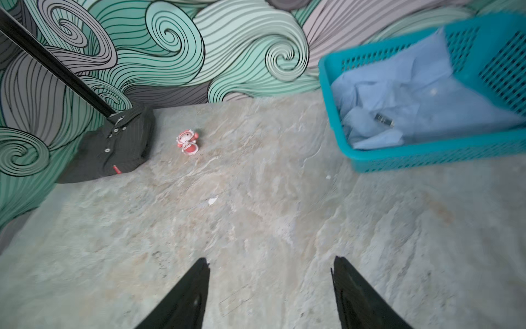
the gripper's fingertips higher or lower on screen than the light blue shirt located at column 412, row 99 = lower
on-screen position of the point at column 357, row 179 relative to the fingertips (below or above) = above
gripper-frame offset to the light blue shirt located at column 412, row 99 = right 29.1 cm, up 2.6 cm, forward 31.7 cm
